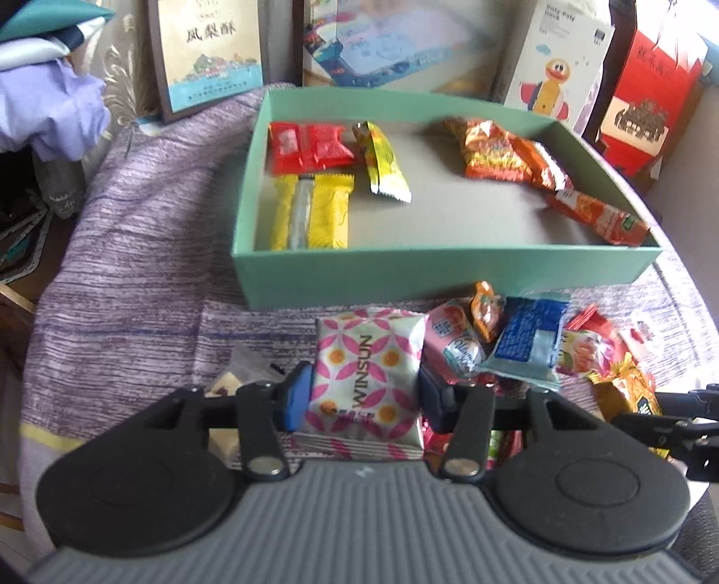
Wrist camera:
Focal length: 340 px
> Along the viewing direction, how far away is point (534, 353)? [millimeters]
185 mm
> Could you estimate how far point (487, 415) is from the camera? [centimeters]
8.1 cm
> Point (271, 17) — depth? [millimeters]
348 mm
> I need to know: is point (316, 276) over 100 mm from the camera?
yes
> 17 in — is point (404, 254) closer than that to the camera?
yes
